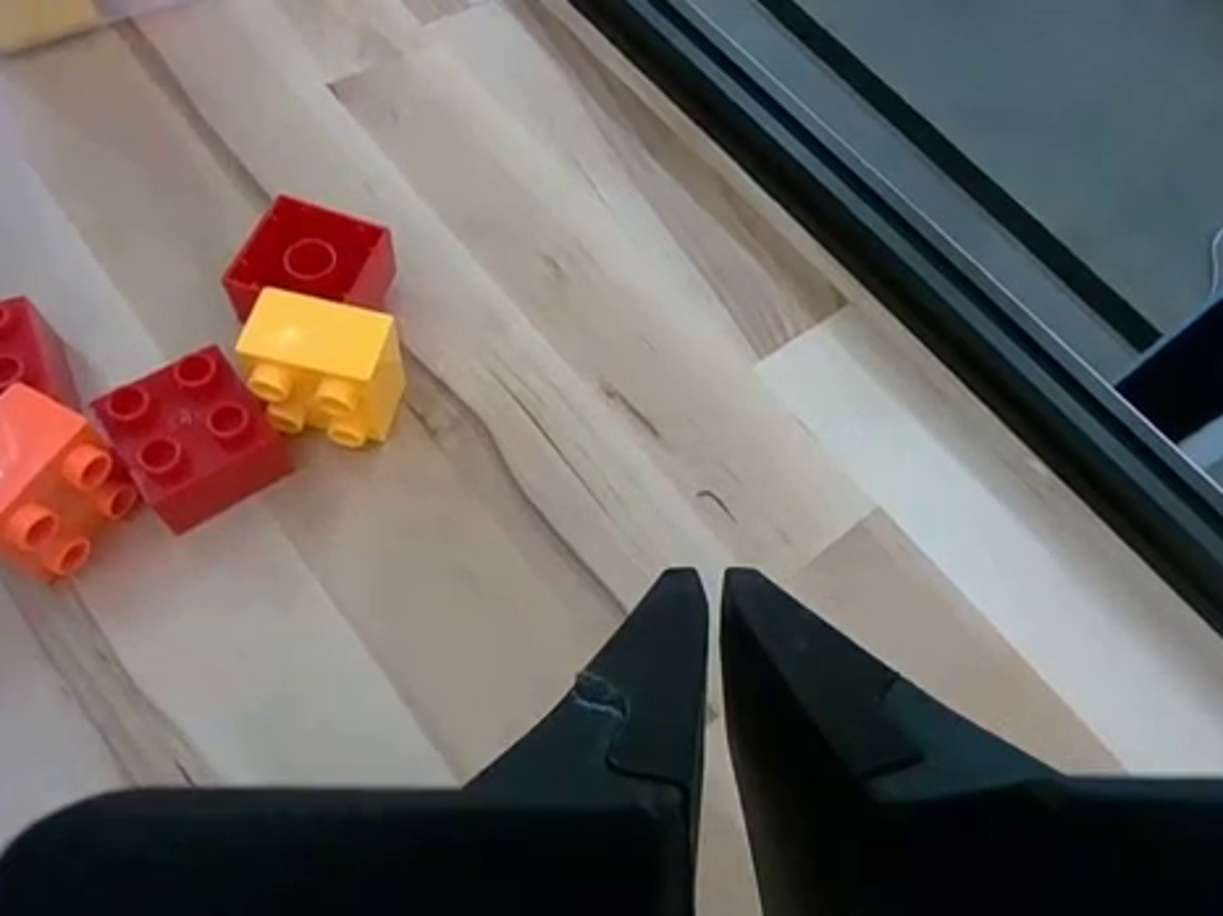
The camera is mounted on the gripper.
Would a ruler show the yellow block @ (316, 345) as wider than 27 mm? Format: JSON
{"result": true}
